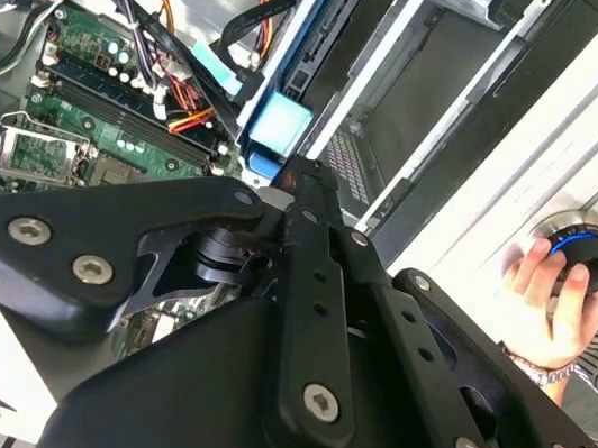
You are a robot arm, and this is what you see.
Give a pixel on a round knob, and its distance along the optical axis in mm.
(579, 248), 407 millimetres
